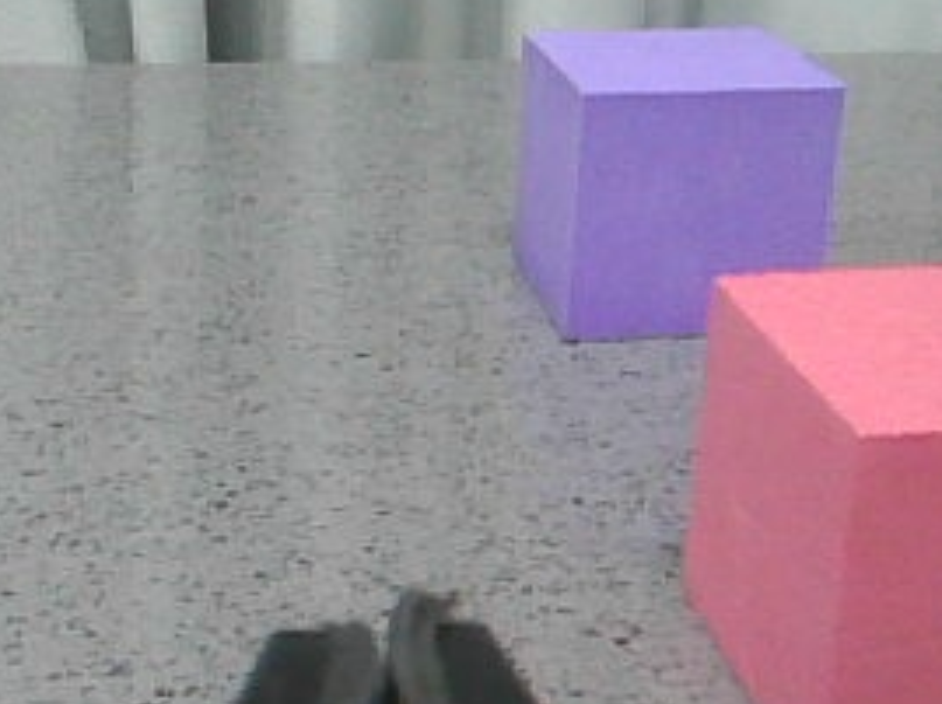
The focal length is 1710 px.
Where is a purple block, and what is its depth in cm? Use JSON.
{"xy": [677, 152], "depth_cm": 38.3}
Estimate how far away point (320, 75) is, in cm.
62.2
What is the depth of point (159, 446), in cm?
34.7
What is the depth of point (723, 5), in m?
0.690
